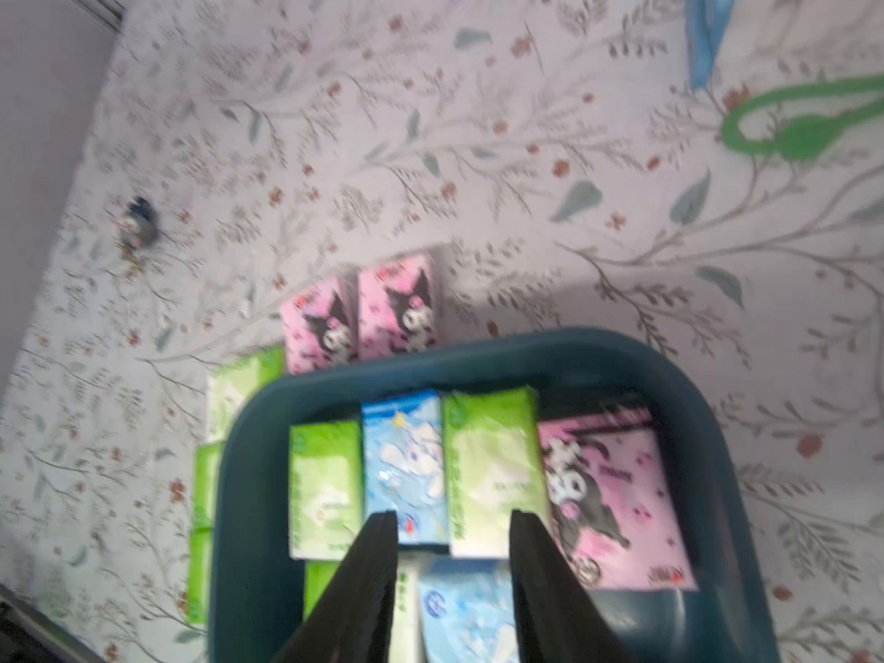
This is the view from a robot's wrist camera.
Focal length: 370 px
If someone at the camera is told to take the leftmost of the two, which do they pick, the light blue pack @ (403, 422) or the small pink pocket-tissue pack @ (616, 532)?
The light blue pack
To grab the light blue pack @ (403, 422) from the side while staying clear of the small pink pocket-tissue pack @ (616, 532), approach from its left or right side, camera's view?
Left
